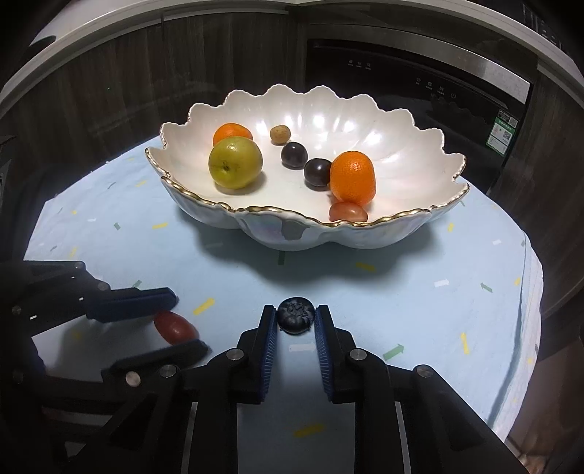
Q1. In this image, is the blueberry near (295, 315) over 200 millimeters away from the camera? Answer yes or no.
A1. No.

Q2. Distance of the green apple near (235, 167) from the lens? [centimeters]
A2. 16.9 centimeters from the camera.

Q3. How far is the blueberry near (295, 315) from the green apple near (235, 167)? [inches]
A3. It comes to 4.9 inches.

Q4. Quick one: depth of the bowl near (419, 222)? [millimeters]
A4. It's roughly 98 millimeters from the lens.

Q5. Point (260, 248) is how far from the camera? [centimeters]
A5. Roughly 16.2 centimeters.

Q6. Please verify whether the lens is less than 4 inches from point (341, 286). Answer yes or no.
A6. No.

